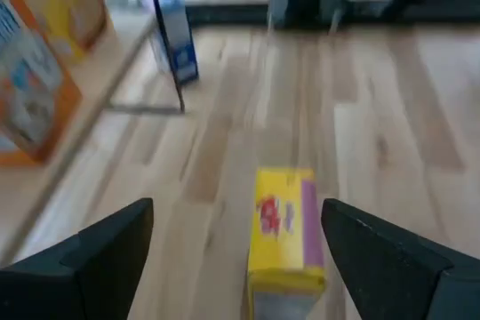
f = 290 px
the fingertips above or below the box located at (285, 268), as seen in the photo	Above.
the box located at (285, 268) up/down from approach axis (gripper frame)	4.7 cm down.
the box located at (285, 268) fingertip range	6.0 cm.
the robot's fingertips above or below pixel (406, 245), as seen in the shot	Above.
